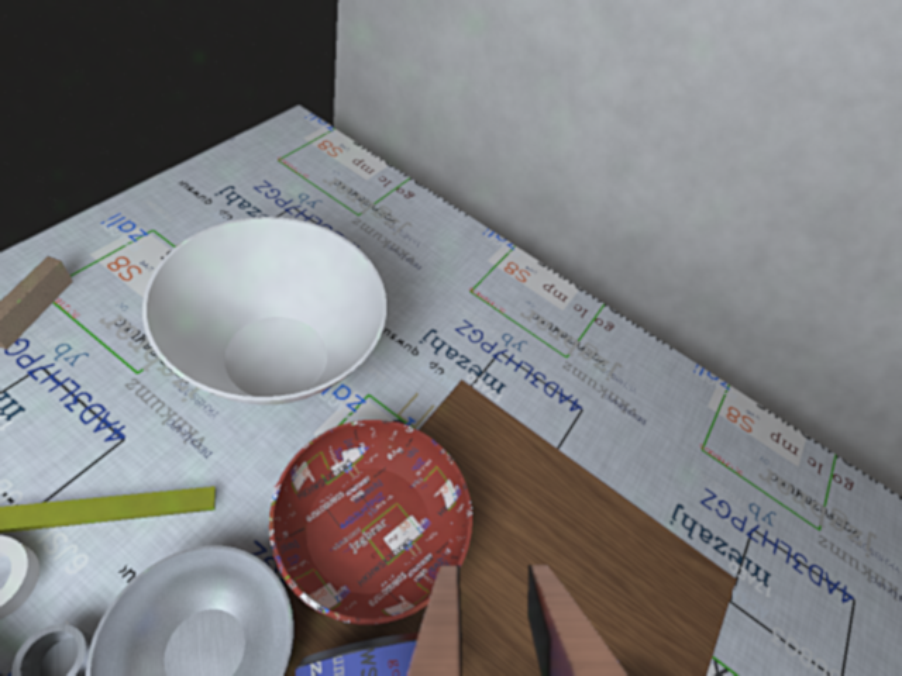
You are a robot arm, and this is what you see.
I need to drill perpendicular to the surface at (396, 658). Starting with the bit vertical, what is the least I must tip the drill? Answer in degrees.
16°
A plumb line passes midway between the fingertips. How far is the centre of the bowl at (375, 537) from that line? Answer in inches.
4 in
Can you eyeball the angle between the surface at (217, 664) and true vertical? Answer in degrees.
90°
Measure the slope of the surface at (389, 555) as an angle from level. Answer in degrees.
0°
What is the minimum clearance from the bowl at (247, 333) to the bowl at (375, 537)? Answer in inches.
1 in
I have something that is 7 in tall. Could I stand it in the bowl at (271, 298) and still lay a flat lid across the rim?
no
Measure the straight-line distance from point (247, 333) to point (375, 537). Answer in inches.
8 in
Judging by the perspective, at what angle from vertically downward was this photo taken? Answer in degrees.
37°
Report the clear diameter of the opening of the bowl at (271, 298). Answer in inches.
7 in
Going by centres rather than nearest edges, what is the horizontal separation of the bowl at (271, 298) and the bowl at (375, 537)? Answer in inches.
7 in
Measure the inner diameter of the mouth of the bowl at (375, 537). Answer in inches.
5 in
